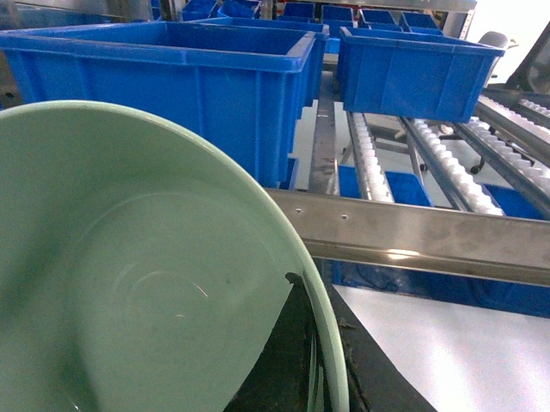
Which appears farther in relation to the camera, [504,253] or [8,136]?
[504,253]

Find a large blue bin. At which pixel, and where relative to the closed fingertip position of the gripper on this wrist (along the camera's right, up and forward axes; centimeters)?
(198, 78), offset (-10.2, 17.3, 28.2)

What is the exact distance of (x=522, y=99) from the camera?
1.188 m

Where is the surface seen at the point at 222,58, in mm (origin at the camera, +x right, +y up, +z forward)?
(-63, 162, 359)

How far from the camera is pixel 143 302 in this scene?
11.5 cm

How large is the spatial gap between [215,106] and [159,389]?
346 mm

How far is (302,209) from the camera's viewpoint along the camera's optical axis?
1.452 ft

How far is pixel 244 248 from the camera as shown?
10.2 centimetres

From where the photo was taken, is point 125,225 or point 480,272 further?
point 480,272

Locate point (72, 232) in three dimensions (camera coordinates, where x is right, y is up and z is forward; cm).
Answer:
(-6.8, -0.6, 11.1)

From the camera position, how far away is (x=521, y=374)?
46.7 cm

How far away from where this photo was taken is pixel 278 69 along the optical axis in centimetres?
36.1

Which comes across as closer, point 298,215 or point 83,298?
point 83,298

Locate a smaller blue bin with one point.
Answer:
(412, 60)

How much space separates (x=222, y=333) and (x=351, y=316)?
49 millimetres

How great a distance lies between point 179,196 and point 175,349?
2.02 inches

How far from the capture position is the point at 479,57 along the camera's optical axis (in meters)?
0.779

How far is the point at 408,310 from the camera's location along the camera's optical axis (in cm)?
53.7

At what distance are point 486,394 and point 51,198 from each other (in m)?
0.538

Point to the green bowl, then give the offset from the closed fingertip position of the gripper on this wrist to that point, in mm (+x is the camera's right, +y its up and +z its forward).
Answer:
[146, 275], offset (-54, 2, 13)
